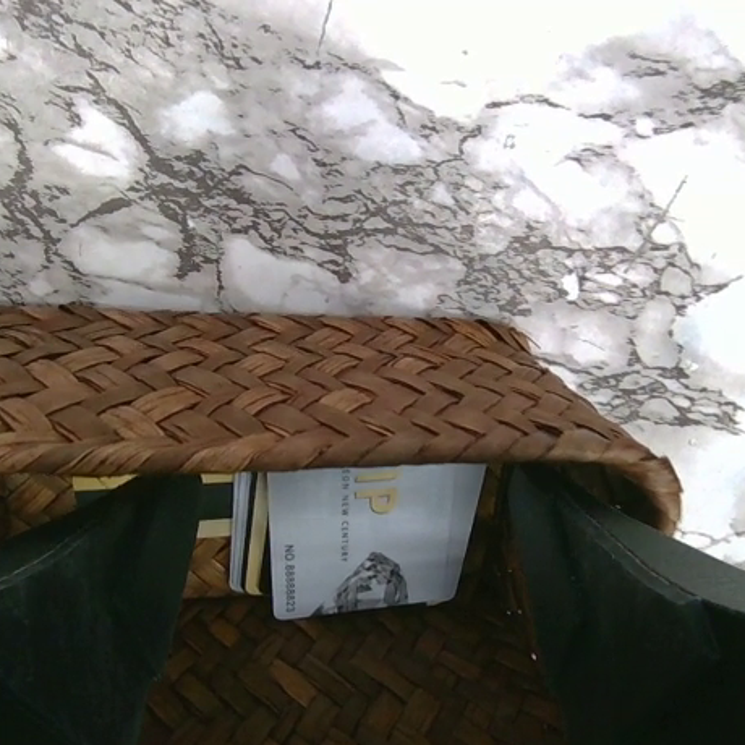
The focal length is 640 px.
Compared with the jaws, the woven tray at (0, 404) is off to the left.
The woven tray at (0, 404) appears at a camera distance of 0.108 m.
